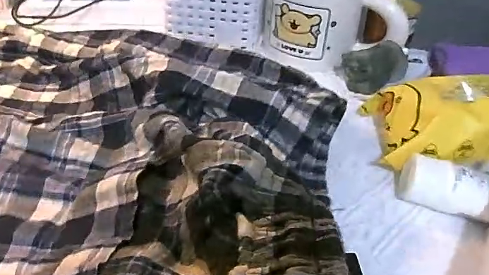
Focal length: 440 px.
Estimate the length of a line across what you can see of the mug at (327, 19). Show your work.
Real span ≈ 13.8 cm
Opposite edges: (264, 15), (408, 25)
Span in the image = √((408 - 264)² + (25 - 15)²) = 144 px
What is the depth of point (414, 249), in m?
0.262
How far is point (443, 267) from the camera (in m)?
0.252
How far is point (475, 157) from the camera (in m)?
0.301
